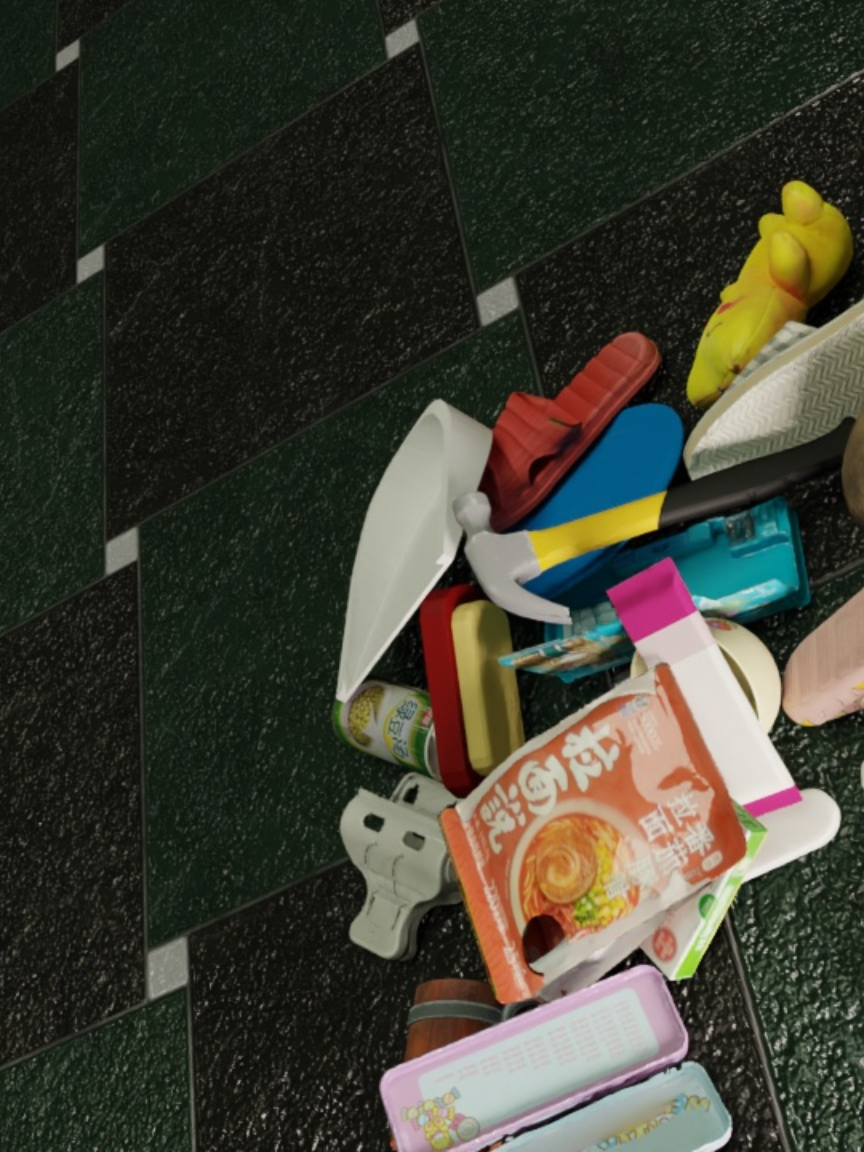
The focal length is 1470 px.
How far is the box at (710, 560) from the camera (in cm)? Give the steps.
Opposite edges: (501, 660), (805, 558)
Real span across the view: about 25.5 cm
Span in the image = sqrt((805 - 501)^2 + (660 - 558)^2) = 321 px
Depth = focal length * real span / span in the image = 1470 * 25.5 / 321 = 116.8 cm
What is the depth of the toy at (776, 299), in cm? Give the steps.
Opposite edges: (832, 203), (690, 403)
Real span across the view: about 20.8 cm
Span in the image = sqrt((832 - 690)^2 + (403 - 203)^2) = 245 px
Depth = focal length * real span / span in the image = 1470 * 20.8 / 245 = 124.8 cm
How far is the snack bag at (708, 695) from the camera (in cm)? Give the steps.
Opposite edges: (637, 574), (768, 812)
Real span across the view: about 19.5 cm
Span in the image = sqrt((768 - 637)^2 + (812 - 574)^2) = 272 px
Depth = focal length * real span / span in the image = 1470 * 19.5 / 272 = 105.4 cm
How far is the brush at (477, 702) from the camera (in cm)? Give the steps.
Opposite edges: (445, 587), (472, 790)
Real span across the view: about 16.5 cm
Span in the image = sqrt((472 - 445)^2 + (790 - 587)^2) = 205 px
Depth = focal length * real span / span in the image = 1470 * 16.5 / 205 = 118.3 cm
